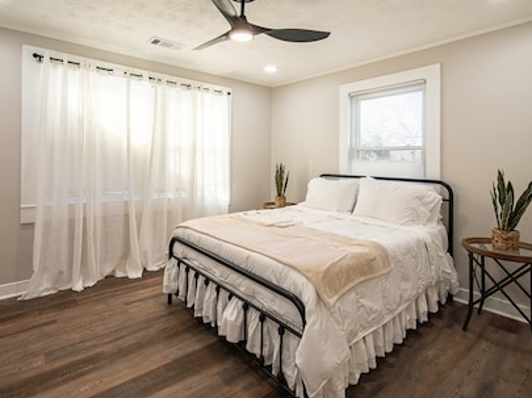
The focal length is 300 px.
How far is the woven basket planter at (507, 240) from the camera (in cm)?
237.1
